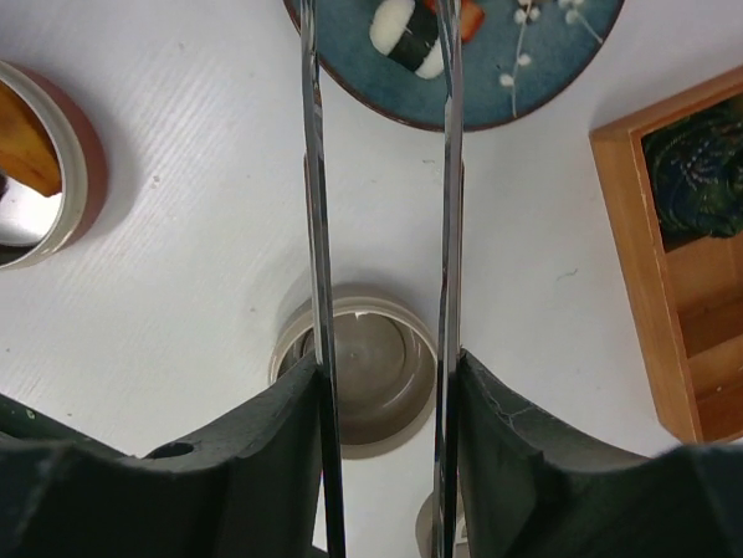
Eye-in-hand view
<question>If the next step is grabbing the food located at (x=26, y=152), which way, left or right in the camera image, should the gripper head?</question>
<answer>Left.</answer>
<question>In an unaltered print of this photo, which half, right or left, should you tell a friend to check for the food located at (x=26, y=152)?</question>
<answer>Left.</answer>
